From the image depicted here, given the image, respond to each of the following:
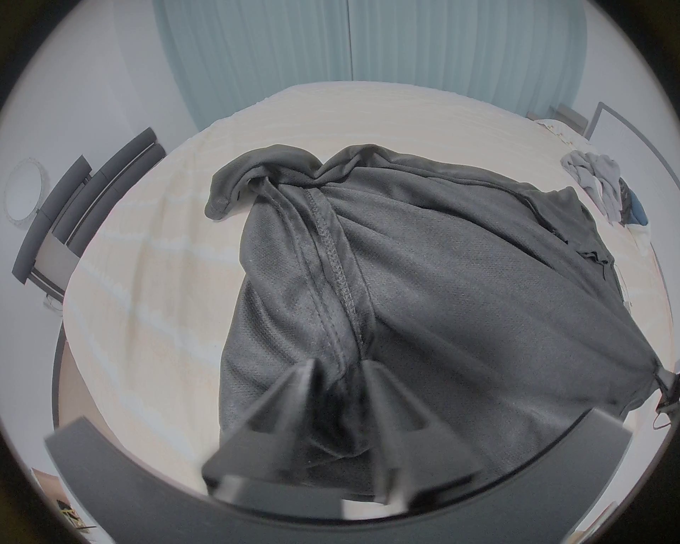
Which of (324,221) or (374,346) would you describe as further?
(324,221)

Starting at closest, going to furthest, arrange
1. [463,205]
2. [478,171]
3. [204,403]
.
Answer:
[204,403], [463,205], [478,171]

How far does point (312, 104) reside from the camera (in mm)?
383

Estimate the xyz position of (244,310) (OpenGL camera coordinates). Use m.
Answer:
(-0.058, -0.023, -0.102)

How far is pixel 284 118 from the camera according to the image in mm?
328

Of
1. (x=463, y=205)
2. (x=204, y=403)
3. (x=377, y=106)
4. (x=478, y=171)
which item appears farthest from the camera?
(x=377, y=106)

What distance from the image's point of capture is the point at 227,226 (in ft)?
0.500

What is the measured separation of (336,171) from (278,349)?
15.9 centimetres

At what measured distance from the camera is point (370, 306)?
3.88 inches

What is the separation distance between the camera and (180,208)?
177 mm

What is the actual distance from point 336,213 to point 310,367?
107 mm

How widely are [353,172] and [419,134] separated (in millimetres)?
178

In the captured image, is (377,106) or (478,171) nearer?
(478,171)

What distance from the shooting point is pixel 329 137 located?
0.235 metres

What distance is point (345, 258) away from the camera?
0.113 m

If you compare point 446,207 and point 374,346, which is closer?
point 374,346

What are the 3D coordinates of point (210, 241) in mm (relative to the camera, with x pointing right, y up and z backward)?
(-119, 28, -145)

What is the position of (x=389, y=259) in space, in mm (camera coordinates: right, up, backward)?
(31, 8, -111)

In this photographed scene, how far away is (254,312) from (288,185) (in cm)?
11.6

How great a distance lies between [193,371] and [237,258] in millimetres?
89

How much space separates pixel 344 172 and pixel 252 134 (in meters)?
0.279

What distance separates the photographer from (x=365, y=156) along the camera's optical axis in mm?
166

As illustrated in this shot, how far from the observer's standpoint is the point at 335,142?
225mm
